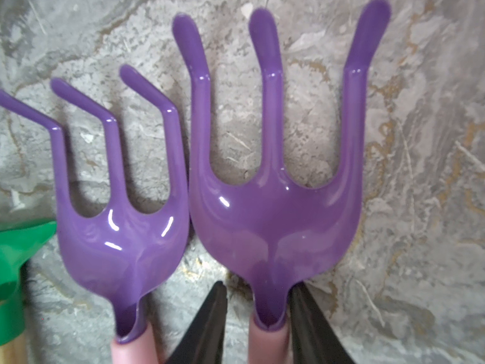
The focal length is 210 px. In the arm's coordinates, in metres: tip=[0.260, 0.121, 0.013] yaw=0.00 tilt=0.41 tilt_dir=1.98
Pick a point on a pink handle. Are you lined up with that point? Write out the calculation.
Pink handle: pixel (269, 348)
Spot straight below the gripper: (261, 293)
Offset right in the image ≈ 0.005 m
Offset up in the image ≈ -0.012 m
Image right, in the arm's axes = (cos(yaw), sin(yaw)) = (cos(0.00), sin(0.00)) = (1.000, 0.000)
Image up, in the arm's axes = (-sin(yaw), cos(yaw)) = (0.000, 1.000)
Move = offset right × image right + offset up × image up = 0.005 × (1.000, 0.000) + (-0.012) × (0.000, 1.000) = (0.005, -0.012) m
Goal = tip + move = (0.260, 0.121) + (0.005, -0.012) = (0.265, 0.109) m
Distance to move = √(0.005² + (-0.012)²) = 0.013 m
Lined up (within 0.02 m)? 0.013 < 0.02, so yes
